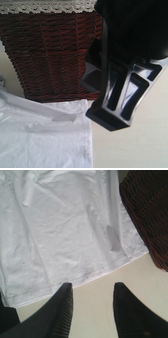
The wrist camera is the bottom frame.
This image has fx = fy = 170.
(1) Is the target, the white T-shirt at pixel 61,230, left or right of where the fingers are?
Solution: Left
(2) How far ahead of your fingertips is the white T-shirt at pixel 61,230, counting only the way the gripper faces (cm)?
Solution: 32.7 centimeters
